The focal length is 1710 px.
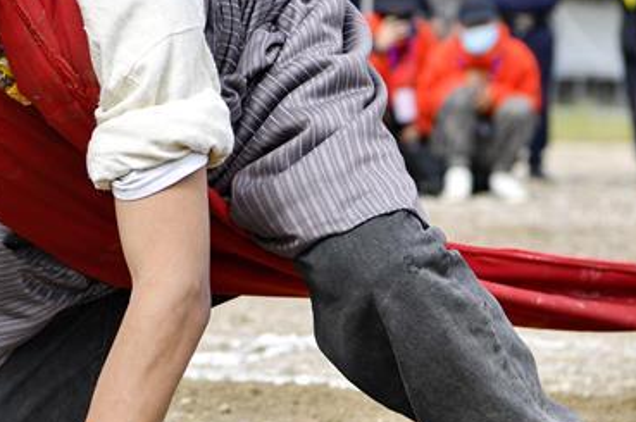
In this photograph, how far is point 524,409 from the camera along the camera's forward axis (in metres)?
2.50

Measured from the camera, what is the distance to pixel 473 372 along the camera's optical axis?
2.44 metres

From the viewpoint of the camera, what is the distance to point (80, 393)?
8.99 ft

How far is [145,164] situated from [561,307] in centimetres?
114

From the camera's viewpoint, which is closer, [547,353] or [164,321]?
[164,321]

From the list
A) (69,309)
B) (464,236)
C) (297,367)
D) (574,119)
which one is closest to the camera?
(69,309)

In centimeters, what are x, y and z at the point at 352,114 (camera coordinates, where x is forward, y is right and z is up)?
(245, 5, 14)

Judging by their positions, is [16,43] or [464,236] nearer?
[16,43]

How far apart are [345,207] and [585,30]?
16.2m

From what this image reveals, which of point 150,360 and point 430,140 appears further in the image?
point 430,140

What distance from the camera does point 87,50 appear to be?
2126 mm

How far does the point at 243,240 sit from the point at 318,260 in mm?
182

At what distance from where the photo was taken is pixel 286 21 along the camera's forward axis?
8.25ft

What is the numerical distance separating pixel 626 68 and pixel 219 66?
10.3 metres

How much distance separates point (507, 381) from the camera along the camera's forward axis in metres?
2.48

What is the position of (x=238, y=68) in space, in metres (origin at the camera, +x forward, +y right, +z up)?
(2.43, -0.11, 0.20)

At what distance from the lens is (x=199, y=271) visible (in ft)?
6.96

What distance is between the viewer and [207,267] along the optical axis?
2.16m

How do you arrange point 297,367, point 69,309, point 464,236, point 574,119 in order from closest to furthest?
point 69,309, point 297,367, point 464,236, point 574,119

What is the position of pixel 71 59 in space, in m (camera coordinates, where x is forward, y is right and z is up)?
(2.13, -0.31, 0.19)

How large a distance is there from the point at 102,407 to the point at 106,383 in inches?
1.2

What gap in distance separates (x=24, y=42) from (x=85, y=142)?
182mm

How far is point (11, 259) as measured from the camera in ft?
8.53
